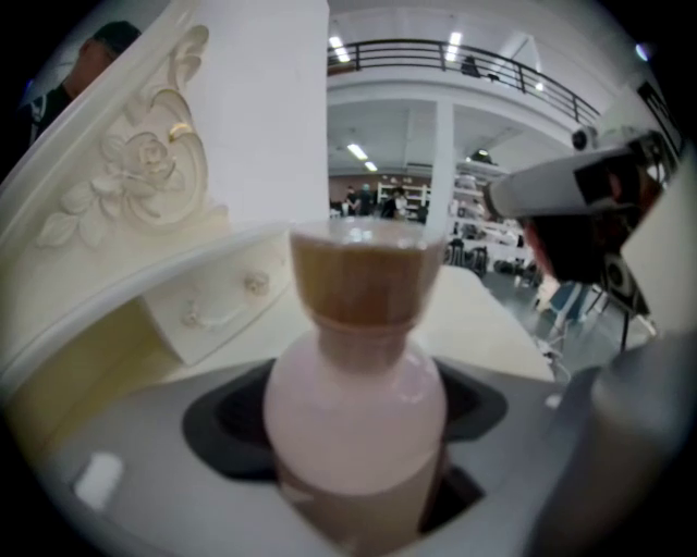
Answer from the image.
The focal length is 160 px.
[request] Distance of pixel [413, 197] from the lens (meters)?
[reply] 4.672 m.
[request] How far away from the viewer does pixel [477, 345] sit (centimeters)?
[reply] Approximately 12.6 cm.
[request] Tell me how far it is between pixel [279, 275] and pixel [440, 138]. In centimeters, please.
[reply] Just about 255.9 cm.
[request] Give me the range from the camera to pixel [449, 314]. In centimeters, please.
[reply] 16.8 cm, roughly.
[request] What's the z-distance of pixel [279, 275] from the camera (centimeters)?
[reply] 18.7 cm or so.
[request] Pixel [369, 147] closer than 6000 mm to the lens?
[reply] Yes
